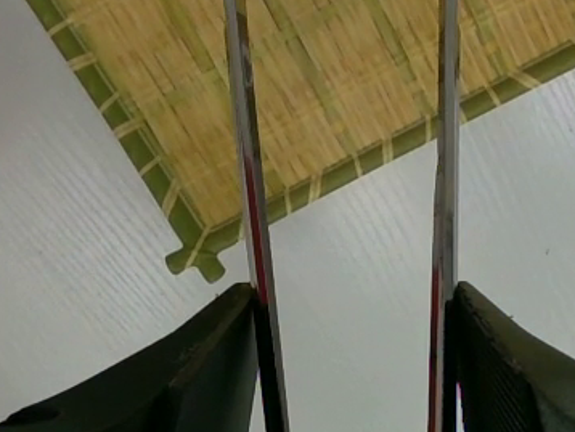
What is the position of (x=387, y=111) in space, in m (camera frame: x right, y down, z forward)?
(0.041, -0.043, 0.253)

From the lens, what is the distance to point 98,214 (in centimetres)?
27.8

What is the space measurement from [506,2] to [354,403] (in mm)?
198

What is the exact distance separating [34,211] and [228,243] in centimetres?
8.8

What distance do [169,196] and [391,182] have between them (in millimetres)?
93

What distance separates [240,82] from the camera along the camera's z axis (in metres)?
0.249

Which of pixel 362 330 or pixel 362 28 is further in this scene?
pixel 362 330

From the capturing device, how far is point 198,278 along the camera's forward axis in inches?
11.33

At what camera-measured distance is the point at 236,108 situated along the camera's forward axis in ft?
0.826

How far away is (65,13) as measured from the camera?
0.797 feet

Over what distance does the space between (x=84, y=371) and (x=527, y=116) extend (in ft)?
0.768

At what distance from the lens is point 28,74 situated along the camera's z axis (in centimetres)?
25.9

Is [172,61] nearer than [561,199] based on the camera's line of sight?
Yes

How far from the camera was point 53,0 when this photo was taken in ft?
0.792

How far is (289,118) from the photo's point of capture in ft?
0.838

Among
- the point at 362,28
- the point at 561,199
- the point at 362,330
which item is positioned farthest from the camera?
the point at 362,330

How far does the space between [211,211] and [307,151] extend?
0.046m

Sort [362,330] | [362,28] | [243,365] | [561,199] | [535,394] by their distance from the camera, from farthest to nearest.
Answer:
[362,330] → [561,199] → [362,28] → [243,365] → [535,394]

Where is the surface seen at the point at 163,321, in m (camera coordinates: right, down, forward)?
(-0.057, 0.049, 0.296)

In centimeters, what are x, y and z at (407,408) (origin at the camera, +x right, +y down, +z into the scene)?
(6.0, 9.7, 31.0)

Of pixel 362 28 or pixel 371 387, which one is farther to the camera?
pixel 371 387

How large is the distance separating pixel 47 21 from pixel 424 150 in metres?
0.156

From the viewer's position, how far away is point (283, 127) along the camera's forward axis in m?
0.256
